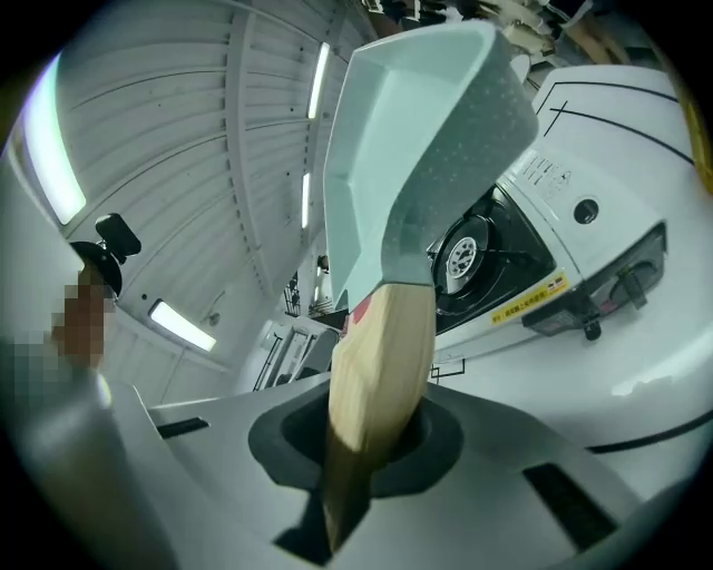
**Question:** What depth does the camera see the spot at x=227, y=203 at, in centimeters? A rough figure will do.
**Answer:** Around 188 cm.

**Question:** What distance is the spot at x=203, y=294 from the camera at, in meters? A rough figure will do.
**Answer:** Around 1.99 m.

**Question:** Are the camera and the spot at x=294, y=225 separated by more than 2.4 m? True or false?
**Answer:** True.

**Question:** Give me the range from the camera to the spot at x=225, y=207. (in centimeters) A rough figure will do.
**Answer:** Around 187 cm.

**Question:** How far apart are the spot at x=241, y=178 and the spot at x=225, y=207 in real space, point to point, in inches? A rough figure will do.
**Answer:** Around 19 in.

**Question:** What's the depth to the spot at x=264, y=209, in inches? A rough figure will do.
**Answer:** Around 110 in.

